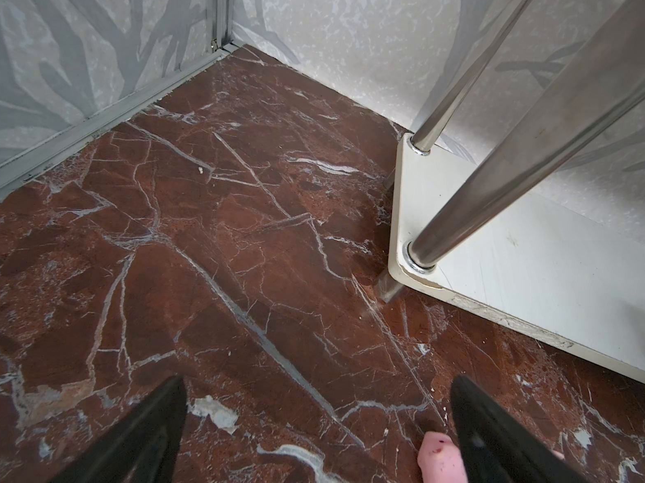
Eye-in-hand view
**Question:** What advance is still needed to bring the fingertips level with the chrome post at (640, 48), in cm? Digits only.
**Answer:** 5.9

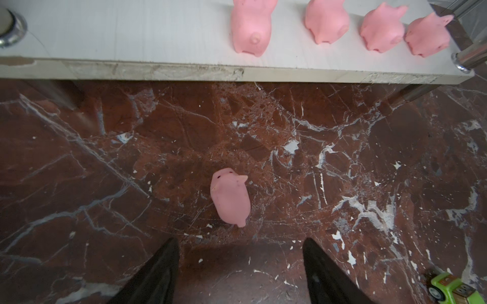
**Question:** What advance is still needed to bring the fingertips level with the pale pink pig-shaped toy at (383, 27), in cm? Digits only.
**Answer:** 13.8

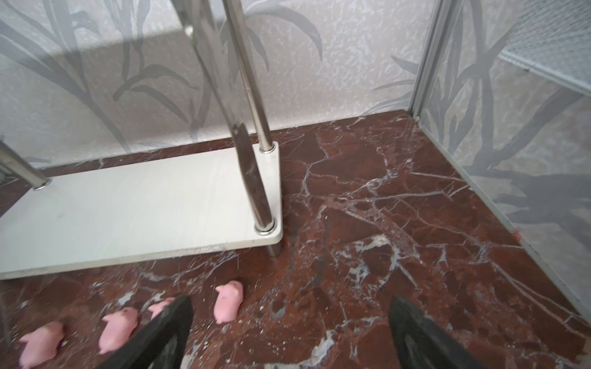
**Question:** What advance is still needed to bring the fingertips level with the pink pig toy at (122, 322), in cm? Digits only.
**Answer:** 10.3

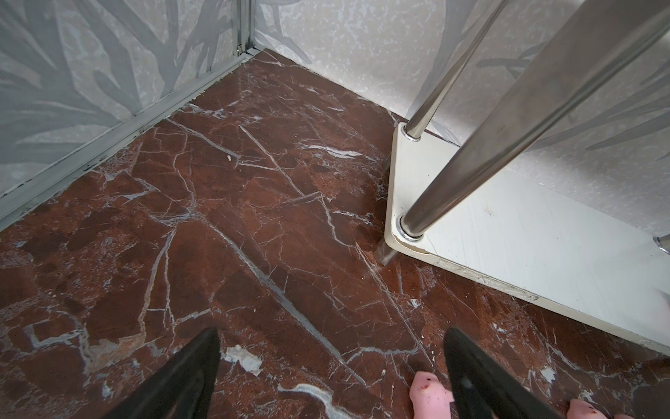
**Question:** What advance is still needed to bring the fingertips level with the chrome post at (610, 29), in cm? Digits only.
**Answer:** 5.5

